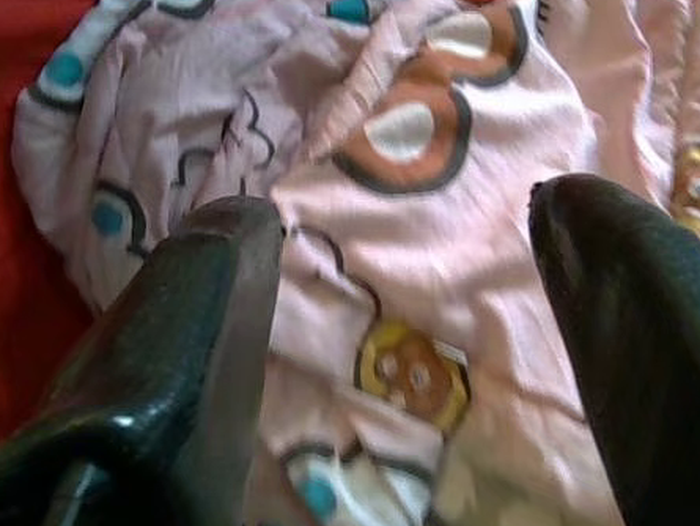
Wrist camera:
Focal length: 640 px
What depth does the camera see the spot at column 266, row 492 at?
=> It's roughly 394 millimeters from the lens.
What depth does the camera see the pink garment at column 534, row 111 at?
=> It's roughly 377 millimeters from the lens.
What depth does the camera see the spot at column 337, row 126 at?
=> It's roughly 377 millimeters from the lens.
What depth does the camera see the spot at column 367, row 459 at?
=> It's roughly 344 millimeters from the lens.
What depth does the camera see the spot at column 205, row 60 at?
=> It's roughly 432 millimeters from the lens.
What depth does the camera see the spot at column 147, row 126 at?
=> It's roughly 426 millimeters from the lens.
